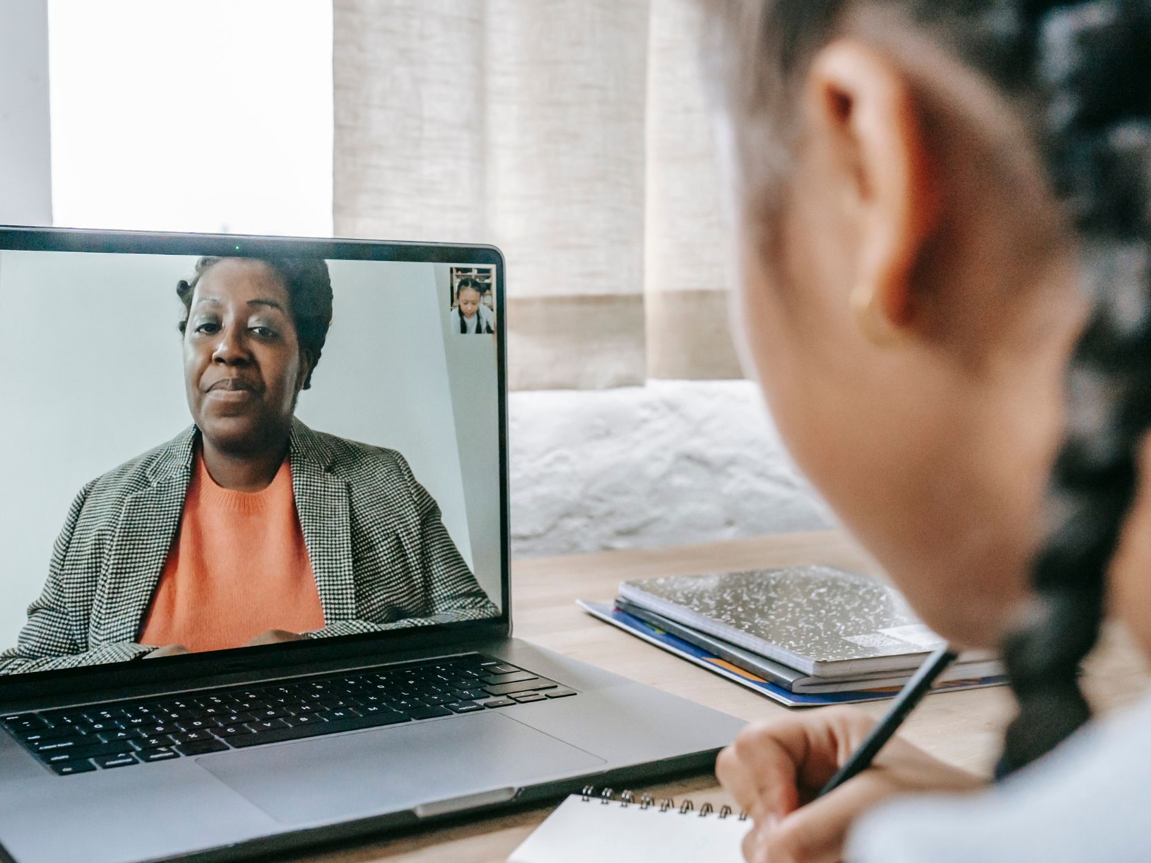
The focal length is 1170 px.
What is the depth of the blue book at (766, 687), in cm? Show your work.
Edge pixels: (585, 612), (1003, 677)
Physical size: about 26.5 cm
Size in pixels = sqrt((1003 - 585)^2 + (677 - 612)^2) = 423 px
Distance = focal length * physical size / size in pixels = 1170 * 26.5 / 423 = 73.3 cm
